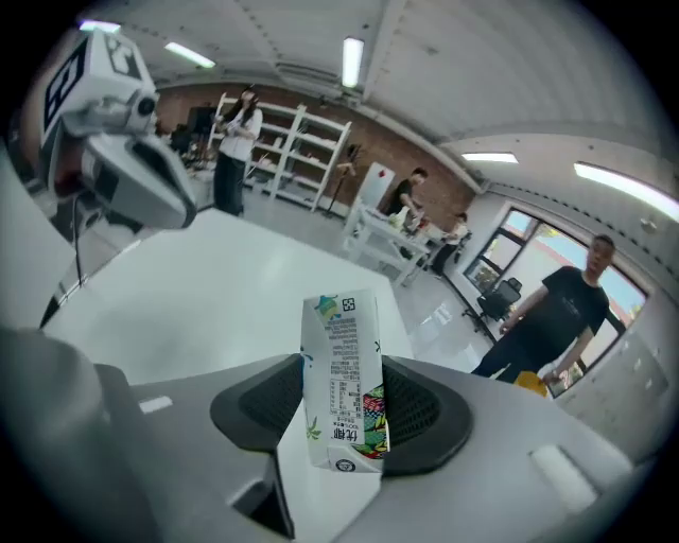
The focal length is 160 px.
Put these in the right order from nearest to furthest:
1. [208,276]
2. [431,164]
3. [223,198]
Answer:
1. [208,276]
2. [223,198]
3. [431,164]

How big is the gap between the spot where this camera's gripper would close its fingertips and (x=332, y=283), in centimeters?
27.1

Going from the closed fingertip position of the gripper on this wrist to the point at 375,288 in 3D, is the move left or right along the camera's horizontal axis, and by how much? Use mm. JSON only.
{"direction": "right", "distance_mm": 103}

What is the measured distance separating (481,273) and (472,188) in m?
2.387

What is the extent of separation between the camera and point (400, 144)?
9.818 feet

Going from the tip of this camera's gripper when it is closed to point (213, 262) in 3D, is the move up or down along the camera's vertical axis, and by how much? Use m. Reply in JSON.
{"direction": "up", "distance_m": 0.082}

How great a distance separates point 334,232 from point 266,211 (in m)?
1.278

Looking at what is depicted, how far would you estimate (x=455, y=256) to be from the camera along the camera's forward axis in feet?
12.154

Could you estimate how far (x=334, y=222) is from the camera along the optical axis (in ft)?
11.617

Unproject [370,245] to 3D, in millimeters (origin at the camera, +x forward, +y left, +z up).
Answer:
(1312, -257, 263)

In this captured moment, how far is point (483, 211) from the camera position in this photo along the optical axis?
3.214 metres

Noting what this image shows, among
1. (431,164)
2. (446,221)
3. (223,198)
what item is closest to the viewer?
(223,198)

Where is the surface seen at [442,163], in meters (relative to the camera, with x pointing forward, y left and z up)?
(3.130, -2.576, 2.836)

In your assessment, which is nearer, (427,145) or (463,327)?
(463,327)

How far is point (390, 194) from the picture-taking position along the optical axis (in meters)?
3.675

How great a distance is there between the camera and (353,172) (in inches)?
121.44

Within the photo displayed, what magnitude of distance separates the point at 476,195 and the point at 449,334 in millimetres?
4198

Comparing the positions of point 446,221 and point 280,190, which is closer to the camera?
point 280,190

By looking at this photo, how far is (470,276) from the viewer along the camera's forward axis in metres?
3.396

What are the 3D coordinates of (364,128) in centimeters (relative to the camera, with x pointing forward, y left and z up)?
(284.3, -55.1, 333.6)

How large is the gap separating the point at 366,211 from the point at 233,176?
159.9 centimetres

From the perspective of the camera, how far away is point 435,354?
4.826ft

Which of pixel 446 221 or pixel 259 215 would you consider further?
pixel 446 221

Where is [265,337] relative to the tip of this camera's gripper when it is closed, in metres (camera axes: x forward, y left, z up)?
(0.104, 0.099, -0.034)

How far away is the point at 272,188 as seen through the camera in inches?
122.78

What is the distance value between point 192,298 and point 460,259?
16.013ft

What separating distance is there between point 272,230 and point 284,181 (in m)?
2.250
